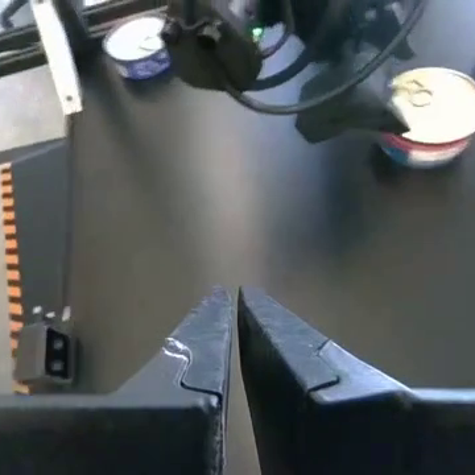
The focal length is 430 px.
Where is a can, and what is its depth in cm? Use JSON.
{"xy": [441, 99], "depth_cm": 37.8}
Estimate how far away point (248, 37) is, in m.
0.252
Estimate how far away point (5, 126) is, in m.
1.829
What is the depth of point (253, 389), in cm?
8.6
